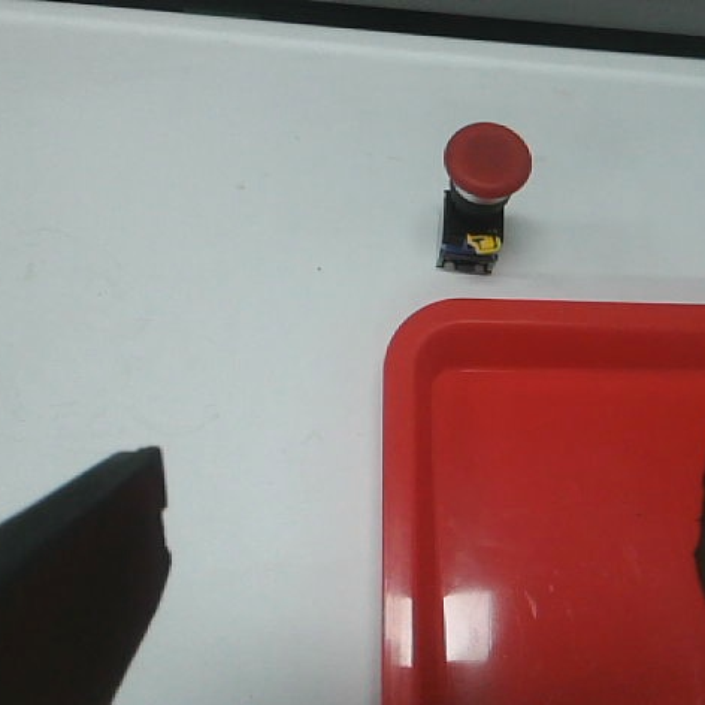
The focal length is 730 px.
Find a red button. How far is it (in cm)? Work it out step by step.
Position in the image: (486, 157)
Edges: (445, 161), (530, 161)
Size in the image = 530 - 445 = 85 px
Physical size ≈ 3.8 cm
Depth = focal length × physical size / size in the image = 730 × 3.8 / 85 = 32.6 cm
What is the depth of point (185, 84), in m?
0.41
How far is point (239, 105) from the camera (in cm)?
41.3
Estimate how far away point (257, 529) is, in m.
0.32
